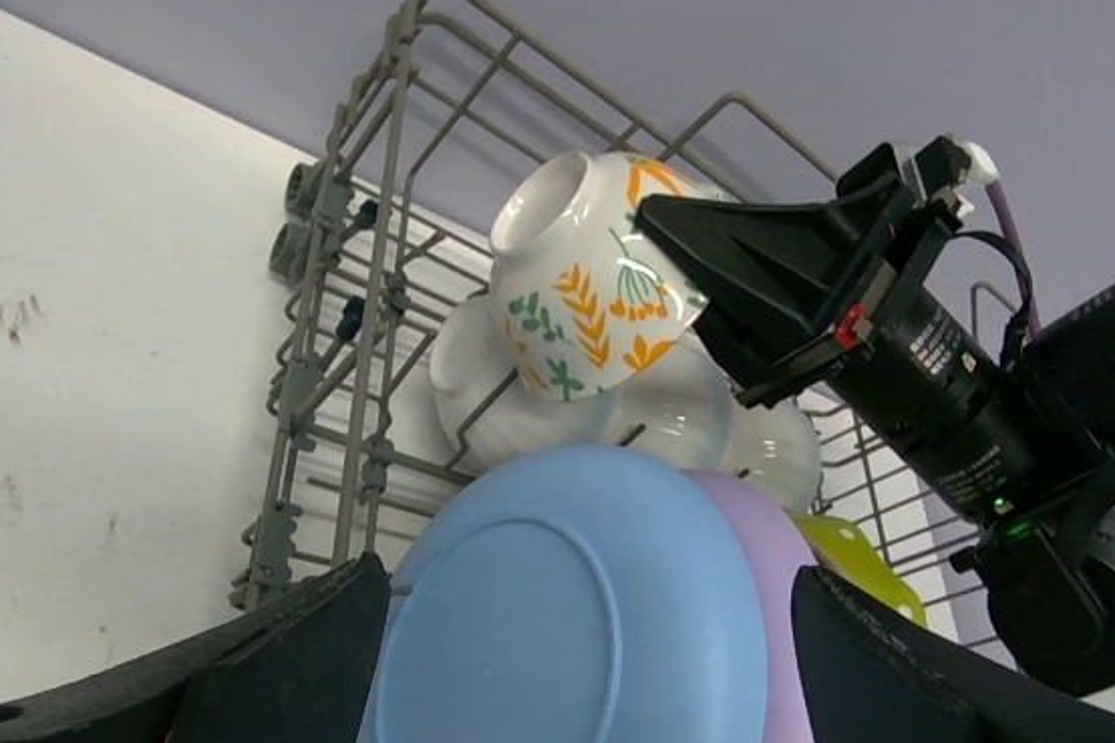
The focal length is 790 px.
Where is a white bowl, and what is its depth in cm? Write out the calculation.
Pixel: (590, 299)
Edges: (567, 399), (624, 153)
Apparent size = sqrt((624 - 567)^2 + (399 - 153)^2) = 253 px
Physical size ≈ 9.9 cm
Depth = focal length * physical size / apparent size = 790 * 9.9 / 253 = 30.9 cm
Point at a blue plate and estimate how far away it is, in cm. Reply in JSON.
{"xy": [568, 701], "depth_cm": 25.6}
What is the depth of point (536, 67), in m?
0.44
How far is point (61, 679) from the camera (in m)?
0.31
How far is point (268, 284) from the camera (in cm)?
43.2
